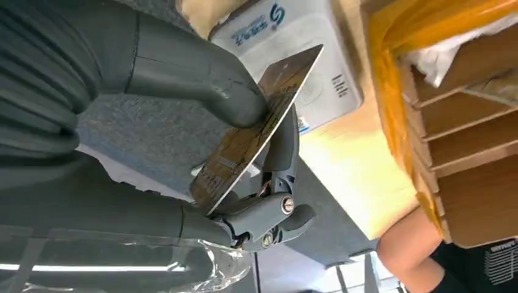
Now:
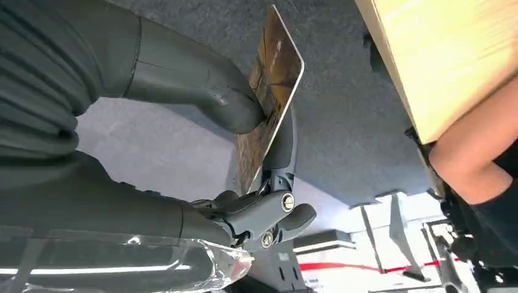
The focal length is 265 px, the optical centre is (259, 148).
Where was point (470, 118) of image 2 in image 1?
[402, 224]
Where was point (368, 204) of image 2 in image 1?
[343, 263]
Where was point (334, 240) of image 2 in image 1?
out of view
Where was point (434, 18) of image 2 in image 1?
[353, 173]
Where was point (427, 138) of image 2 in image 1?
[372, 235]
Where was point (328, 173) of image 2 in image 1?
[302, 234]
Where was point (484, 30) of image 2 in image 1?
[392, 177]
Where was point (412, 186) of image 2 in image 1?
hidden
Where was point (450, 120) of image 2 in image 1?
[387, 225]
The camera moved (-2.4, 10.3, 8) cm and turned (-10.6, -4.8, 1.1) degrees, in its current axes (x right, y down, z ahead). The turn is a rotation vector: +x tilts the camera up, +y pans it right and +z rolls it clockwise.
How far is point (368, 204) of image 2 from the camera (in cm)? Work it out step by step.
Same point in image 1: (343, 263)
Lens distortion: small
Without the rotation = (343, 263) rotated by (10.6, 4.8, -1.1) degrees = (364, 209)
Disparity in y = 209 - 204 = 5 px, too small to triangulate
Estimated depth ~ 364.5 cm
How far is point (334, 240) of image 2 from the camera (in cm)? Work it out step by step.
Same point in image 1: out of view, so can't triangulate
Estimated depth ~ 475.4 cm
